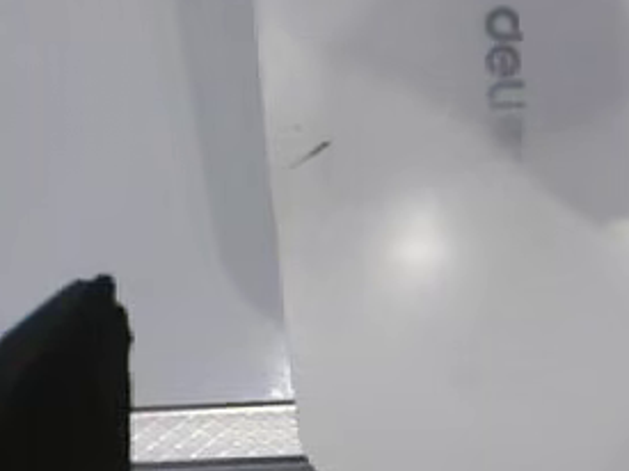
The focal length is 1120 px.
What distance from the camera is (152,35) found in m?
0.18

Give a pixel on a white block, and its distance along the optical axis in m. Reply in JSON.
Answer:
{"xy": [492, 14], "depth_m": 0.138}

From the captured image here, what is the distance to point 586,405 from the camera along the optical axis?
162 mm

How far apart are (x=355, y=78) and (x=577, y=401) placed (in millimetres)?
58

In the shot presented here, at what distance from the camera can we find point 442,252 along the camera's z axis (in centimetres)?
15.3

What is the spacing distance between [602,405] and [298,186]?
55 millimetres

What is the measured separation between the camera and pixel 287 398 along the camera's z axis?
0.20 meters

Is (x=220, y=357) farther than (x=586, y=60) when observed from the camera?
Yes

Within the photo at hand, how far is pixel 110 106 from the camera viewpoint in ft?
0.62

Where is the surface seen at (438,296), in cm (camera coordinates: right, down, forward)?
(1.7, 0.8, 15.5)

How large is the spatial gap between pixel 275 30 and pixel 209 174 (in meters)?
0.06

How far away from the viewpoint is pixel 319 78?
143 mm

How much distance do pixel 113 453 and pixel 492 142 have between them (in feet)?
0.20

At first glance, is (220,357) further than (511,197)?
Yes

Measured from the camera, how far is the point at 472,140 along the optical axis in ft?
0.48

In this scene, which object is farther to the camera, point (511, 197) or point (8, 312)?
point (8, 312)

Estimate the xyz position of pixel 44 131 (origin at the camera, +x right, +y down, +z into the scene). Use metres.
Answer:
(-0.044, -0.017, 0.192)

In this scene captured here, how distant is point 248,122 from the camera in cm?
18.8
